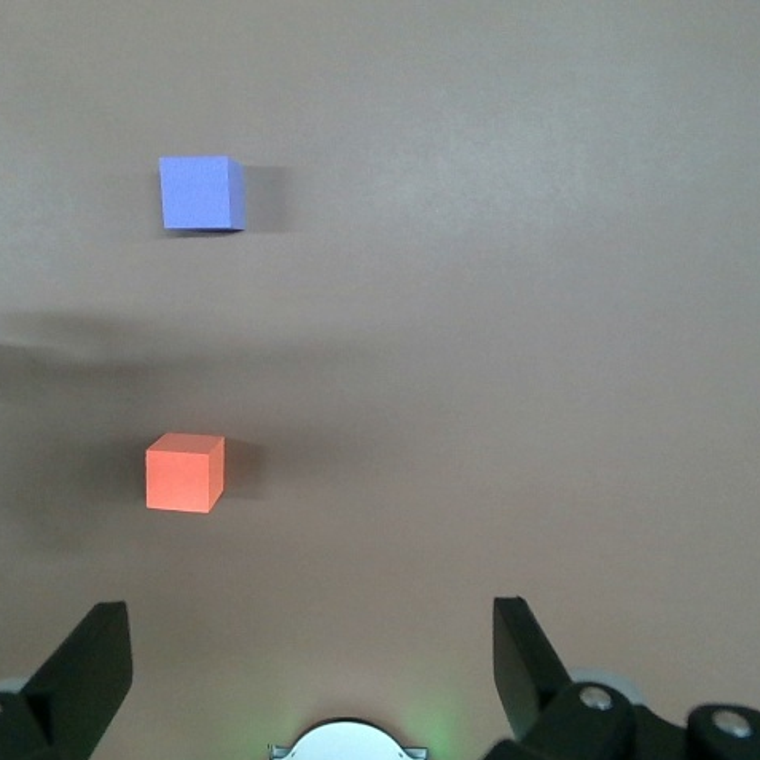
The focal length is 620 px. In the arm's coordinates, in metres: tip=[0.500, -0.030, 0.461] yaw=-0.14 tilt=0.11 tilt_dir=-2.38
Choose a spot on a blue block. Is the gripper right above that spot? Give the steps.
Blue block: pixel (201, 187)
Going straight down, the gripper lands at: (369, 349)
Gap right in the picture ≈ -0.141 m
Gap up in the picture ≈ 0.152 m
Picture right, in the arm's axes = (cos(yaw), sin(yaw)) = (cos(-0.14), sin(-0.14)) = (0.990, -0.140)
Picture up, in the arm's axes = (-sin(yaw), cos(yaw)) = (0.140, 0.990)
Move = gap right × picture right + gap up × picture up = -0.141 × (0.990, -0.140) + 0.152 × (0.140, 0.990) = (-0.118, 0.170) m
Goal = tip + move = (0.500, -0.030) + (-0.118, 0.170) = (0.382, 0.140) m
Distance to move = √((-0.118)² + 0.170²) = 0.207 m
Lined up (within 0.02 m)? 0.207 ≥ 0.02, so no
